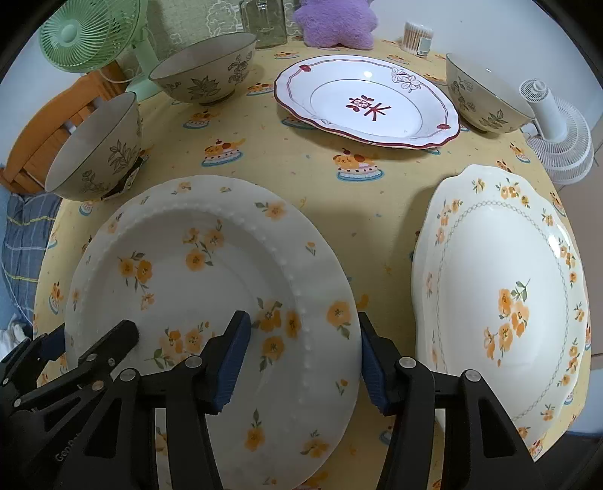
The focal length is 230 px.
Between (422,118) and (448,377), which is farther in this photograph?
(422,118)

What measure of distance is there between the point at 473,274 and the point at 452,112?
6.02 inches

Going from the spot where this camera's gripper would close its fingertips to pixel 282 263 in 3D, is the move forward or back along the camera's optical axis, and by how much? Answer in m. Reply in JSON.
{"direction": "back", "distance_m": 0.020}

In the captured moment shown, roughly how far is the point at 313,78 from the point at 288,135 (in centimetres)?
8.6

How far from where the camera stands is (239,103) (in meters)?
0.207

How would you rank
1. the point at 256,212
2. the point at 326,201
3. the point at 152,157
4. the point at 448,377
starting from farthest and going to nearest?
the point at 152,157
the point at 326,201
the point at 256,212
the point at 448,377

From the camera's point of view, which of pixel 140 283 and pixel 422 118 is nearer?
pixel 140 283

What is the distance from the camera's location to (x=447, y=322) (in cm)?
11.2

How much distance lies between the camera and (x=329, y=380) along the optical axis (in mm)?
91

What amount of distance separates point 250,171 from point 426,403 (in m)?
0.178

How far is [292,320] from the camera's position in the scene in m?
0.106

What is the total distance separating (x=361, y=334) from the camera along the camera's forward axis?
9.9 cm

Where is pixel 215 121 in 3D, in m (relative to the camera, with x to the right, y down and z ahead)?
(-0.087, -0.141, 0.198)

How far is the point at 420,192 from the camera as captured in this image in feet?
0.507

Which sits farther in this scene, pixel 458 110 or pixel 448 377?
pixel 458 110

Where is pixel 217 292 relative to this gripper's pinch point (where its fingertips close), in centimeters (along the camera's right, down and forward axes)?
(-5.0, -1.6, 0.1)

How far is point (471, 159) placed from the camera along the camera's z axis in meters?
0.167

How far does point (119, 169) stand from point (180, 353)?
0.161 metres

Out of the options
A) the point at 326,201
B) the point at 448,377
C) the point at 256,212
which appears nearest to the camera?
the point at 448,377

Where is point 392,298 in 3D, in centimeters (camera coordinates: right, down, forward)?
(5.6, 2.4, 13.0)

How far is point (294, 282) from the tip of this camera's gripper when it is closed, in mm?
34

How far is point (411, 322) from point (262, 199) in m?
0.112

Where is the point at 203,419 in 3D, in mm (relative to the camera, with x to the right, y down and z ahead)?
(-30, 50, 54)

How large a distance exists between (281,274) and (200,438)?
0.079m

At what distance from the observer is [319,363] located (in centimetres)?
9.4

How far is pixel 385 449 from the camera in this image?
3.83 inches

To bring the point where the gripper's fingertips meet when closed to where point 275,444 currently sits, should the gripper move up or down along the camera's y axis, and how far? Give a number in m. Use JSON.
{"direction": "down", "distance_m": 0.055}
